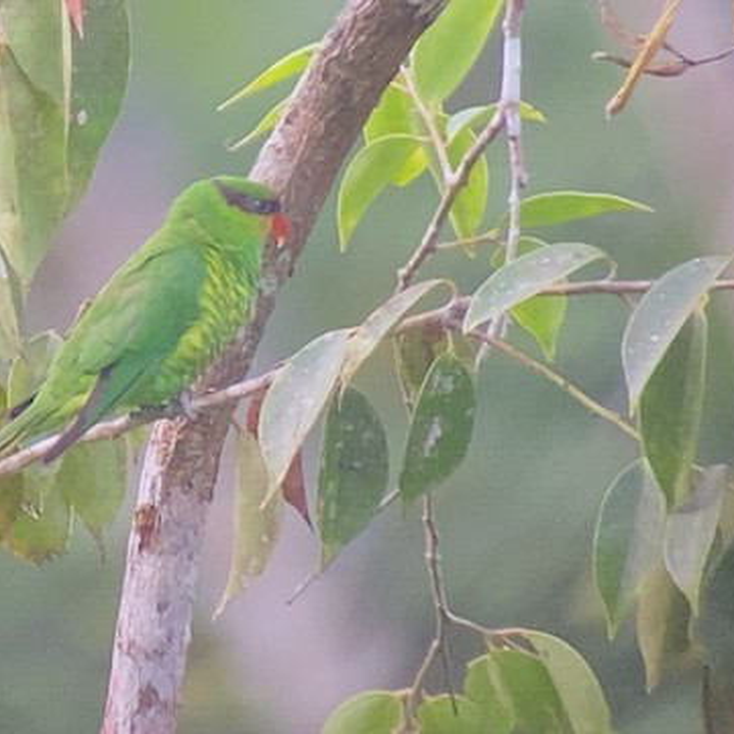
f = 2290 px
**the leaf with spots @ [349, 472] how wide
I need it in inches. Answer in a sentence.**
Measured across, the leaf with spots @ [349, 472] comes to 1.0 in.

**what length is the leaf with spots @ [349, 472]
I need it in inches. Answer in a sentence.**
Taking its longest dimension, the leaf with spots @ [349, 472] measures about 2.6 in.

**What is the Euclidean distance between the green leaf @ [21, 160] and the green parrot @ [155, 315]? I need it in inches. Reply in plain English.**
Straight-line distance, the green leaf @ [21, 160] to the green parrot @ [155, 315]: 3.9 in.

